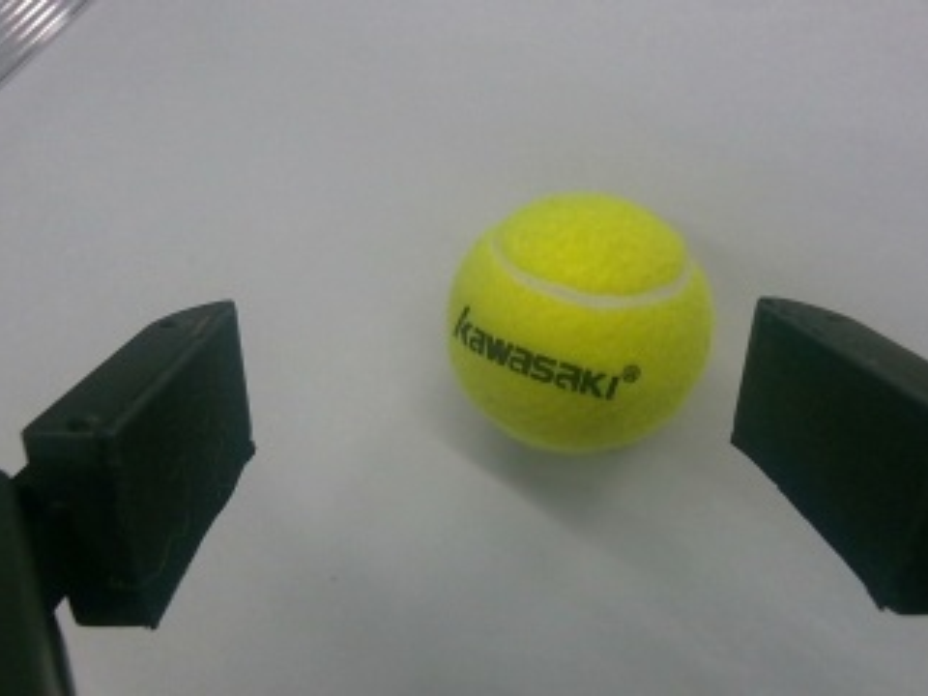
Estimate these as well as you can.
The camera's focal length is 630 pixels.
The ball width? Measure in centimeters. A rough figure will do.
6 cm
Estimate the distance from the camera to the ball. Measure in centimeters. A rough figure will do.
13 cm
